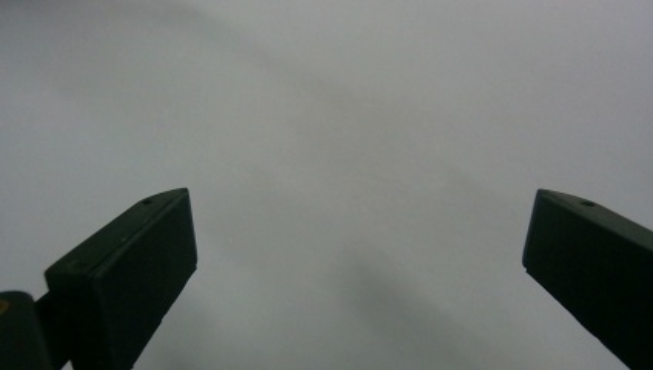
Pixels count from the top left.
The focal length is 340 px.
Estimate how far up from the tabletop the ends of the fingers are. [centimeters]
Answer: 5.4
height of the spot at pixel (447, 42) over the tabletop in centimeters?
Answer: 0.0
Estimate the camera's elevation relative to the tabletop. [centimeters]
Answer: 15.7
